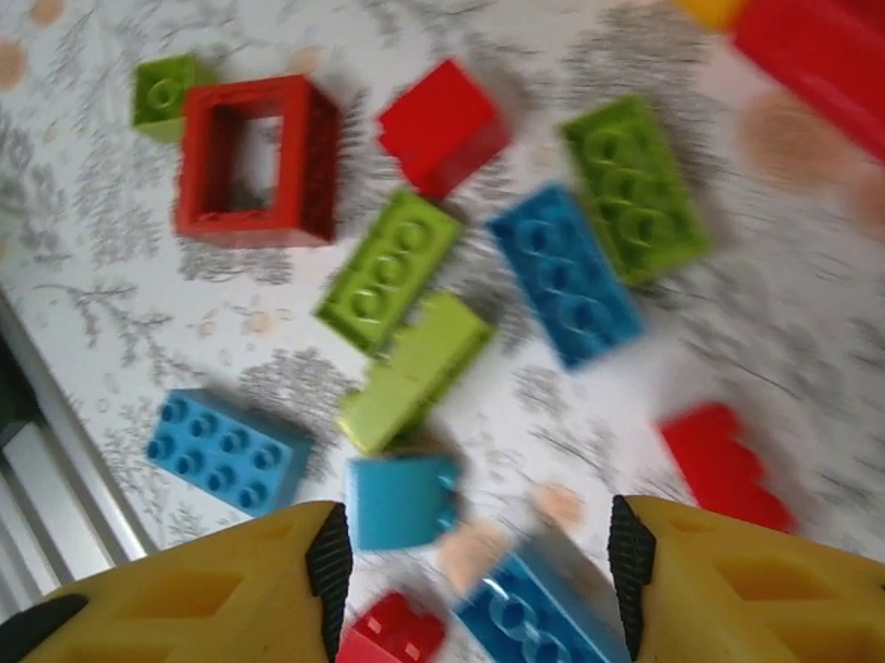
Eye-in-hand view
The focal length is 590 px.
(1) Is pulling the small blue brick at pixel (401, 498) to the left in the photo a way to move it away from the longer blue brick at pixel (543, 611)?
Solution: yes
(2) Drawing a vertical divider line midway between the small blue brick at pixel (401, 498) and the longer blue brick at pixel (543, 611), which side of it is the longer blue brick at pixel (543, 611) on, left or right?
Solution: right
(3) Rotate this image 180 degrees: would the longer blue brick at pixel (543, 611) then appear higher than the small blue brick at pixel (401, 498)?
Solution: yes
